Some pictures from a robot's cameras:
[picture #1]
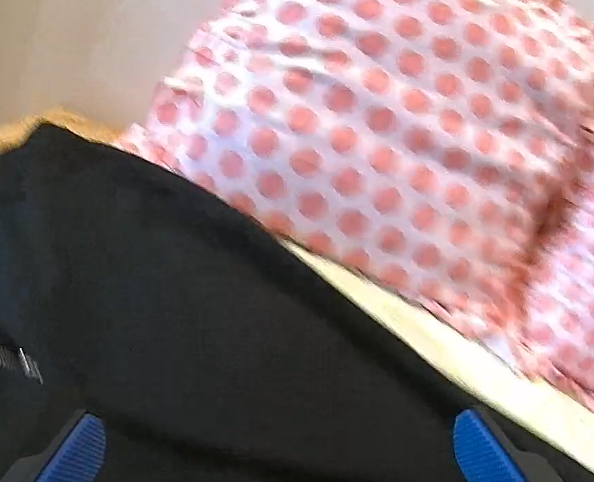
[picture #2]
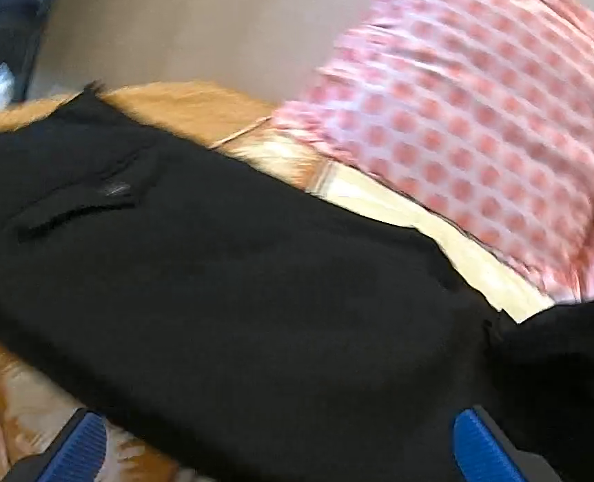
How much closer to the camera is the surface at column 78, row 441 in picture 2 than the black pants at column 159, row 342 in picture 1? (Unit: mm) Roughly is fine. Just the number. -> 144
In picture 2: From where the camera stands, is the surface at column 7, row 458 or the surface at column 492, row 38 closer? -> surface at column 7, row 458
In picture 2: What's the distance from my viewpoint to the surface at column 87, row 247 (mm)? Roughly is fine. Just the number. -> 153
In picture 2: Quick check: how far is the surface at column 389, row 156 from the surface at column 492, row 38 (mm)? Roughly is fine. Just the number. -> 234
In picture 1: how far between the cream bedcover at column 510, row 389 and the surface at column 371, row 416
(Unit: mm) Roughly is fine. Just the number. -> 241
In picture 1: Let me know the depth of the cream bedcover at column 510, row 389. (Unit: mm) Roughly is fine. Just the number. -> 395
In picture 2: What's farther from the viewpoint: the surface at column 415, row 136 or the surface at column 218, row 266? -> surface at column 415, row 136
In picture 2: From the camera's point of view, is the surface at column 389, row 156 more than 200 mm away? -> yep
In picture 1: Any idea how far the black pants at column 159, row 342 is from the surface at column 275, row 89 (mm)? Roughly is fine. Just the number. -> 275
